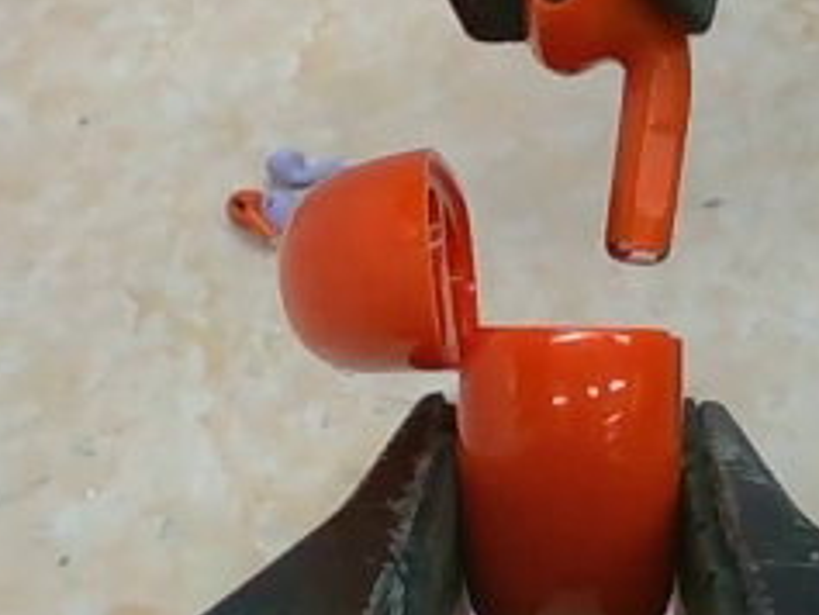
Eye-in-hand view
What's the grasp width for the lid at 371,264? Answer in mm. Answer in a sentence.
The width across the lid at 371,264 works out to 18 millimeters.
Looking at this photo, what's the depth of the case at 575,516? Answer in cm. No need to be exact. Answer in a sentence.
The estimated depth of the case at 575,516 from the camera is 11 centimeters.
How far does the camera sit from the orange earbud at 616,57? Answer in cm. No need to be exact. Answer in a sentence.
From the lens, the orange earbud at 616,57 is about 12 centimeters away.
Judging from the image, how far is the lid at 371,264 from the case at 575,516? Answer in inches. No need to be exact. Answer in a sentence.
The lid at 371,264 and the case at 575,516 are 1 inch apart.
